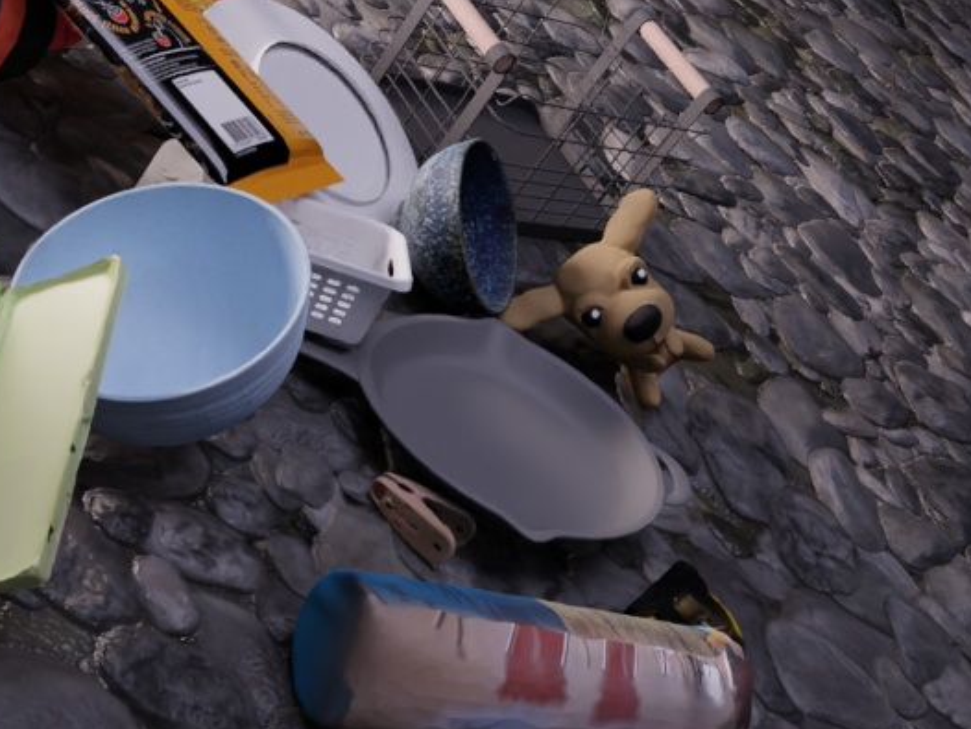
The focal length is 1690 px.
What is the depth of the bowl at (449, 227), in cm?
109.3
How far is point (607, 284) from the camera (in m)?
1.06
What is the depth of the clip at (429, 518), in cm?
90.6
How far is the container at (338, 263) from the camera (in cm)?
96.5
